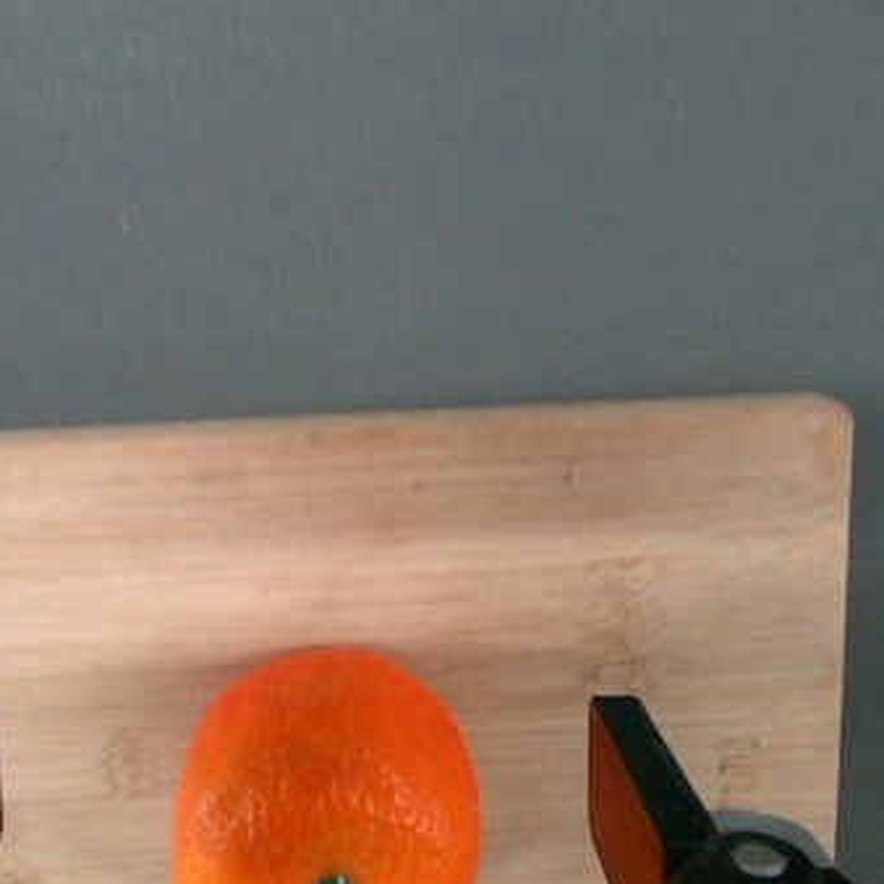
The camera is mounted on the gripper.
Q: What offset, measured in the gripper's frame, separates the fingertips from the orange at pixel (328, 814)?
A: right by 0.4 centimeters / down by 2.5 centimeters / forward by 3.1 centimeters
